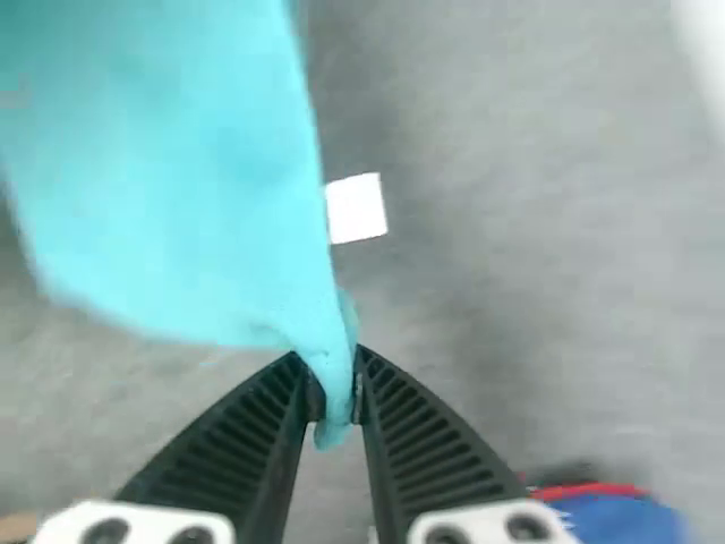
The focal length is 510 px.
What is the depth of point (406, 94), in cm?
32.2
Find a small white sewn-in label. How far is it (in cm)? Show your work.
Pixel: (357, 209)
Endpoints: (350, 176), (360, 241)
Apparent size = sqrt((360 - 350)**2 + (241 - 176)**2) = 66 px
Actual size ~ 4.0 cm
Depth = focal length * actual size / apparent size = 510 * 4.0 / 66 = 30.9 cm
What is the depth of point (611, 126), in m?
0.37
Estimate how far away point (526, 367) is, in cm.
35.3
